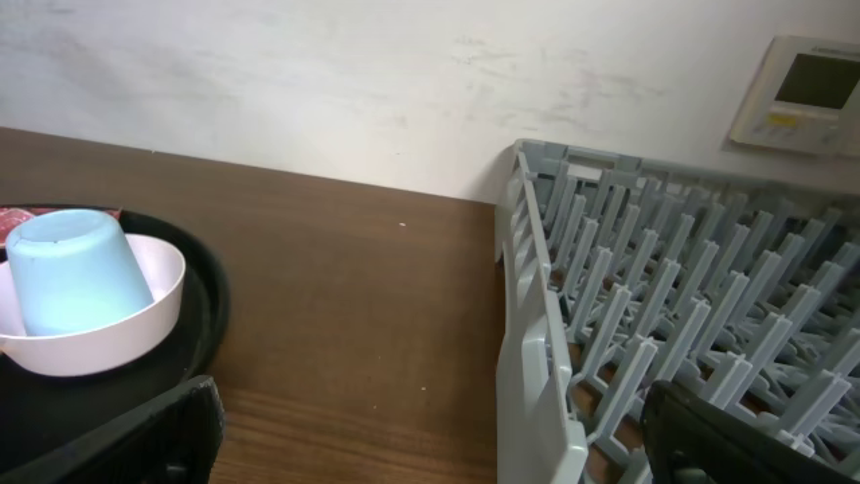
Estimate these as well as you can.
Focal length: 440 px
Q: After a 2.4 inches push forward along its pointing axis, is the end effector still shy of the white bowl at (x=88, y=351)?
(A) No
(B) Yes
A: (B)
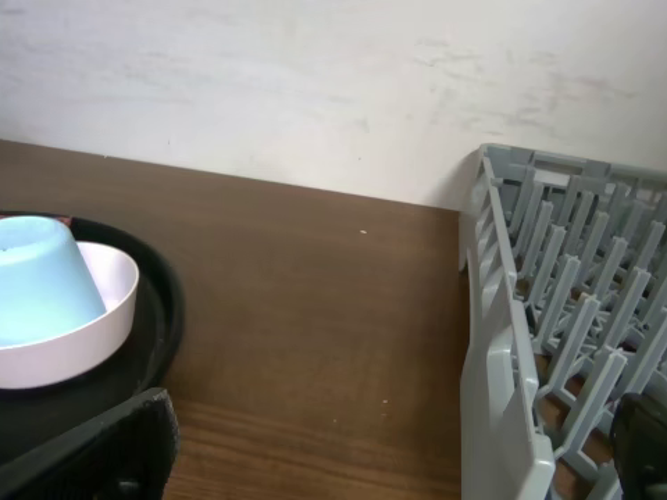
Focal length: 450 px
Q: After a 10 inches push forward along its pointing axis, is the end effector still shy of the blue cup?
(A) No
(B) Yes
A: (A)
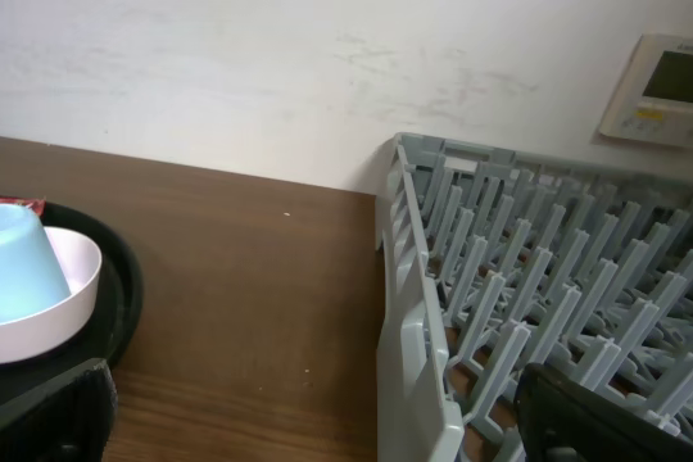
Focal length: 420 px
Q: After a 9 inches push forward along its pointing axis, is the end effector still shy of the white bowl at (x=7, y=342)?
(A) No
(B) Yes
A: (A)
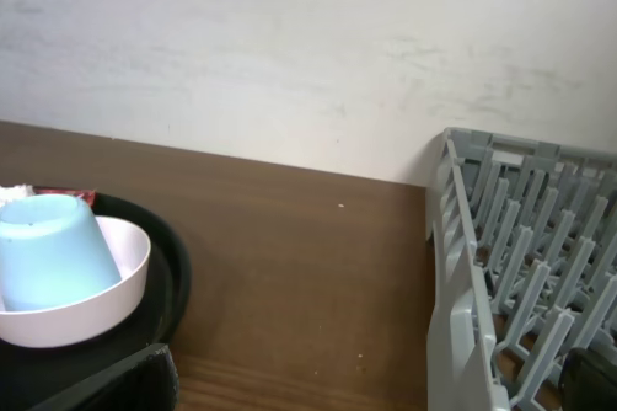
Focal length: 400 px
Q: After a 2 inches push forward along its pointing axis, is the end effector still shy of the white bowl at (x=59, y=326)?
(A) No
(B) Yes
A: (B)
